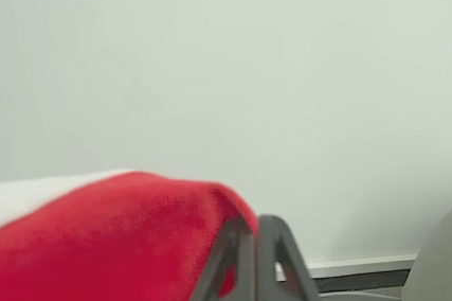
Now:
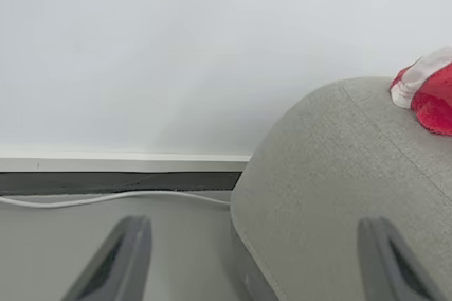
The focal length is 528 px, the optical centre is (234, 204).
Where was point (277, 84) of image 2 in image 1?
[431, 190]
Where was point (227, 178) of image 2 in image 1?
[396, 276]
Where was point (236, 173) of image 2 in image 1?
[405, 270]
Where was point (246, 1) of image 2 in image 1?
[392, 133]
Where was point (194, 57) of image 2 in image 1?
[355, 182]
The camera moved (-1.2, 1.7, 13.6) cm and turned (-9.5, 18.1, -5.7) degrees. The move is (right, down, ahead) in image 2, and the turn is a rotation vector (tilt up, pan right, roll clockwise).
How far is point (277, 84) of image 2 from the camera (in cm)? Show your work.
In image 1: (431, 190)
Lens distortion: small
Without the rotation = (431, 190) rotated by (9.5, -18.1, 5.7) degrees = (262, 115)
Disparity in y = 115 − 84 = 31 px
Pixels from centre = 115 − 204 = -89 px
Depth = (focal length × move down − pixels from centre × move ahead) ÷ disparity = (528 × 1.7 − (-89) × 13.6) ÷ 31 = (897.6 − (-1210.4)) ÷ 31 = 2108 ÷ 31 = 68.0 cm
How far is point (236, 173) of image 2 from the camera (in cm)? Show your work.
In image 1: (405, 270)
Lens distortion: small
Without the rotation = (405, 270) rotated by (9.5, -18.1, 5.7) degrees = (229, 188)
Disparity in y = 188 − 173 = 15 px
Pixels from centre = 188 − 204 = -16 px
Depth = (focal length × move down − pixels from centre × move ahead) ÷ disparity = (528 × 1.7 − (-16) × 13.6) ÷ 15 = (897.6 − (-217.6)) ÷ 15 = 1115.2 ÷ 15 = 74.3 cm
